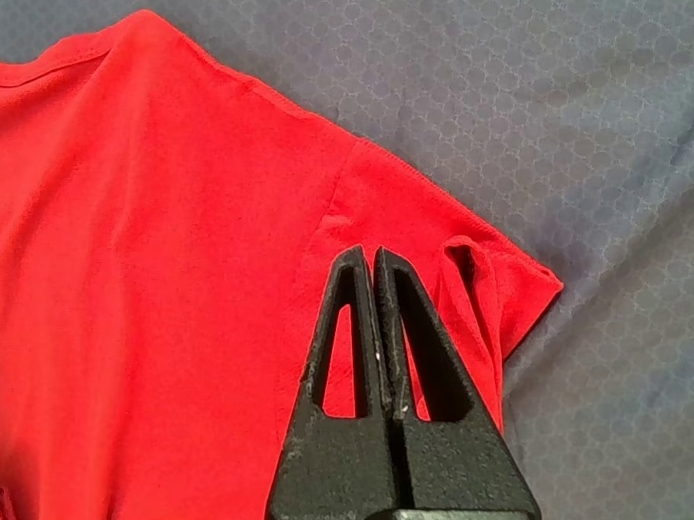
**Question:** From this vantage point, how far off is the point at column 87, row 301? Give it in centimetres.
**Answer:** ~25 centimetres

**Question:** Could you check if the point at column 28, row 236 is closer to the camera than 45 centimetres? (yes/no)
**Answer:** yes

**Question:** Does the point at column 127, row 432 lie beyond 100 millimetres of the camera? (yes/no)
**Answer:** yes

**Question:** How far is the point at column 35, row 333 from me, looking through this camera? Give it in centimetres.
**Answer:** ~26 centimetres

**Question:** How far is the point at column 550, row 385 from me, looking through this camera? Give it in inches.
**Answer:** ~8 inches

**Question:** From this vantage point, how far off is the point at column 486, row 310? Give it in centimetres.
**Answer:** ~20 centimetres

